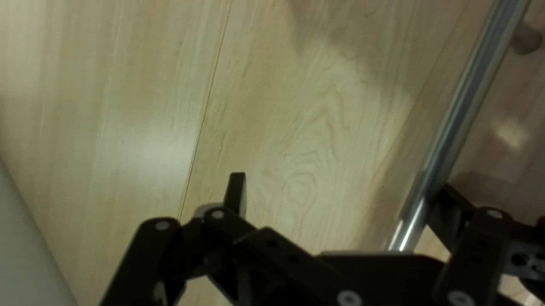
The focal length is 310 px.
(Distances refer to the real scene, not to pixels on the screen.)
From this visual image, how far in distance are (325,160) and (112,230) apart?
517 millimetres

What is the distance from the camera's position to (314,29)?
31.3 centimetres

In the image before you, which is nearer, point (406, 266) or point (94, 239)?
point (406, 266)

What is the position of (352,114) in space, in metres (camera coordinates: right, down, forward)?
(0.072, -0.036, 0.288)

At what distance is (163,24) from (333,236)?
0.417m

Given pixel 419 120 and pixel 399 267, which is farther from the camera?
pixel 419 120

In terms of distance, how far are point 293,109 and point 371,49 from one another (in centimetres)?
9.8

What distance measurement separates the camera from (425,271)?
0.090 meters

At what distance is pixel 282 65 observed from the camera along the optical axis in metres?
0.340

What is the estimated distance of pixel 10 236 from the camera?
3.122 ft

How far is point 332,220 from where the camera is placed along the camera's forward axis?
0.303 m

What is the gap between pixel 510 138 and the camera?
8.39 inches

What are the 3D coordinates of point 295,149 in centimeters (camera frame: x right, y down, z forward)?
(2.2, -0.4, 33.0)

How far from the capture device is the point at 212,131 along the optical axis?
0.420m

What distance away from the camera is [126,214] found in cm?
58.5

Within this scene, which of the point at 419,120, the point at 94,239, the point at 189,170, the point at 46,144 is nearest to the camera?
the point at 419,120

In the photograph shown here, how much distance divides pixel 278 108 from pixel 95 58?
532 mm
